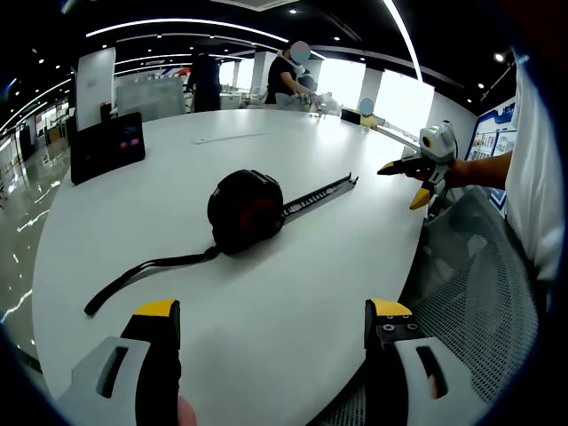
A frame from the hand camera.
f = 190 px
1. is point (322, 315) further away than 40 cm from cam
No
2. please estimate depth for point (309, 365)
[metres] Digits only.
0.124
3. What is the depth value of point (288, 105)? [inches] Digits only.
57.3
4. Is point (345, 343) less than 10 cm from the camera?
No
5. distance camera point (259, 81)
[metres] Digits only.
4.894
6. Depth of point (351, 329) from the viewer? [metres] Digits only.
0.155
